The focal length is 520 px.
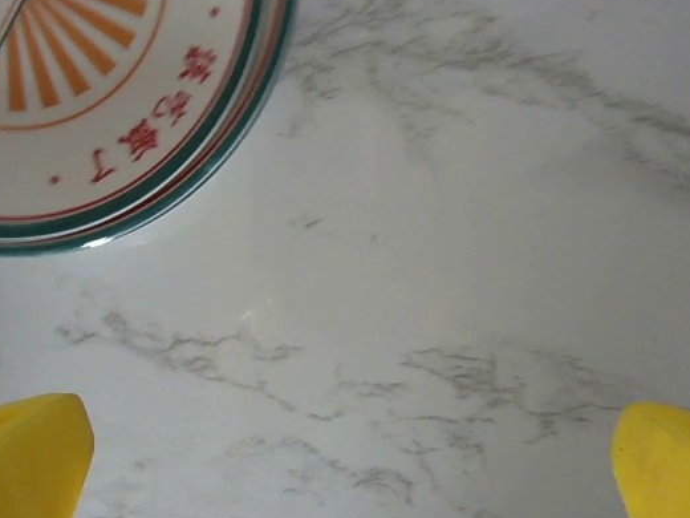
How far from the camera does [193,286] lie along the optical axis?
8.14 inches

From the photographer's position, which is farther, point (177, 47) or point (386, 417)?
point (386, 417)

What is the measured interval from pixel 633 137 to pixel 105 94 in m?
0.199

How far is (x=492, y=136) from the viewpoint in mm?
201

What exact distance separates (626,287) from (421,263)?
0.271ft

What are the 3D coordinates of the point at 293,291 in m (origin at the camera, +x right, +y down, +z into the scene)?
(-0.020, 0.013, 0.206)

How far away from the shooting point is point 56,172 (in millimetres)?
185

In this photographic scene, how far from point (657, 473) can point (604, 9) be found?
181mm

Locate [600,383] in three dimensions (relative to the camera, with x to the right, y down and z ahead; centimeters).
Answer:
(10.3, 5.0, 20.7)

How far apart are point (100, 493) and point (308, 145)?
166 millimetres

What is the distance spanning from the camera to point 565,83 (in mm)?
200

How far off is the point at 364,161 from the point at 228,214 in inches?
2.24

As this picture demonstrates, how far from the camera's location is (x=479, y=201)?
203 mm

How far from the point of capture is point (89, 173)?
0.183m

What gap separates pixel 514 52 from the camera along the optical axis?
0.199 metres

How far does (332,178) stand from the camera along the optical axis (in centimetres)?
20.3

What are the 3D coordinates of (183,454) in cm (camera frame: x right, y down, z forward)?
(-6.6, 8.0, 21.1)

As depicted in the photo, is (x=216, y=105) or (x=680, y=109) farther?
(x=680, y=109)

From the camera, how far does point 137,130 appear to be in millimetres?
182

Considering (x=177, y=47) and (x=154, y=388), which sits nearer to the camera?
(x=177, y=47)

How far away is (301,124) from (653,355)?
0.549ft
